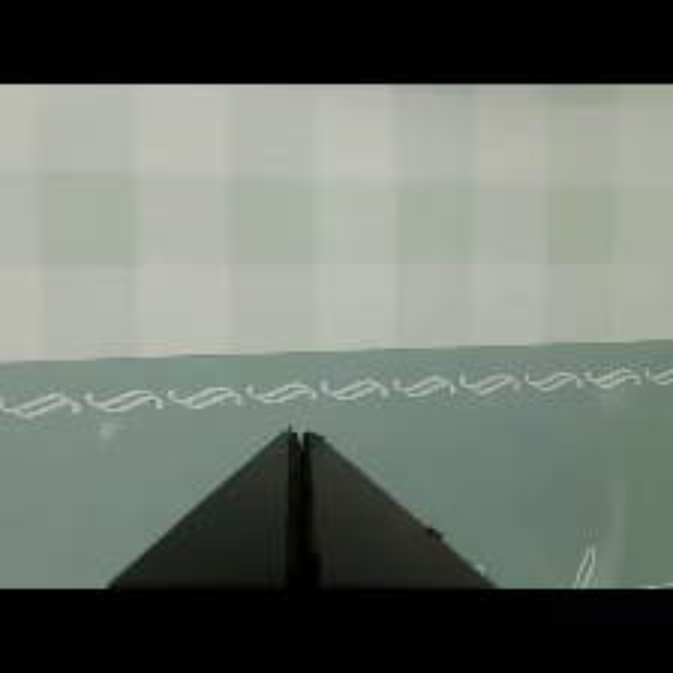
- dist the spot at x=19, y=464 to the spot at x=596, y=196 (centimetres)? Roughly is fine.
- Approximately 30 cm.
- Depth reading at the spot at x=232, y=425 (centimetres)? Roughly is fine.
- Approximately 32 cm.
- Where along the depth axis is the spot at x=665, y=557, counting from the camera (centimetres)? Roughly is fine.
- Approximately 39 cm.
